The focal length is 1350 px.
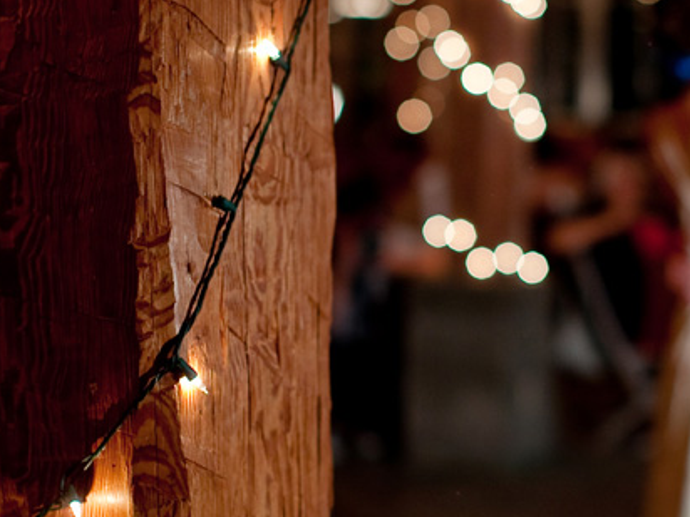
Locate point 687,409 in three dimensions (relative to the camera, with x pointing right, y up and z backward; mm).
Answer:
(693, -305, -2724)

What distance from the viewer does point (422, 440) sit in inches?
234

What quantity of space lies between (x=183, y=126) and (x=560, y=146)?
7.40 metres

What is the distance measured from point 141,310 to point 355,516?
3664mm

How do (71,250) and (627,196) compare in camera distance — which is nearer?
(71,250)

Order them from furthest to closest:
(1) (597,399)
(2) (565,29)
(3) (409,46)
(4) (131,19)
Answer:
(2) (565,29), (3) (409,46), (1) (597,399), (4) (131,19)

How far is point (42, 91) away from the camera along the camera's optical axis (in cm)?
168

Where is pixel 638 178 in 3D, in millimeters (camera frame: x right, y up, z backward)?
(1520, 415, -6985)

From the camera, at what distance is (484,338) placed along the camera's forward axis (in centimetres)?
593

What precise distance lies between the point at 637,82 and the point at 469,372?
9.35 m

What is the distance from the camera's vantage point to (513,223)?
602 cm

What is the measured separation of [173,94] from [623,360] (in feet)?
16.3

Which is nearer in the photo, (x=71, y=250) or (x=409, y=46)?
(x=71, y=250)

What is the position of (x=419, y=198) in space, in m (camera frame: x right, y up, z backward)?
(0.39, 0.31, -7.00)

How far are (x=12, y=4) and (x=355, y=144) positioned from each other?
6.01m

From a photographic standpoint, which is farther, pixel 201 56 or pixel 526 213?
pixel 526 213

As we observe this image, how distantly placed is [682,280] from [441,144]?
12.3ft

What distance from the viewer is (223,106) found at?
161 centimetres

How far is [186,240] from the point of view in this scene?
5.15 ft

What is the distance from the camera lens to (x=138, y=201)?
156 cm

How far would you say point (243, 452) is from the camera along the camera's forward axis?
1654mm

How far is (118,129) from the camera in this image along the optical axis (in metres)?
1.58

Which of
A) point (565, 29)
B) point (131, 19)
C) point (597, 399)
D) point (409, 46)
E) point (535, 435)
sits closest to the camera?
point (131, 19)
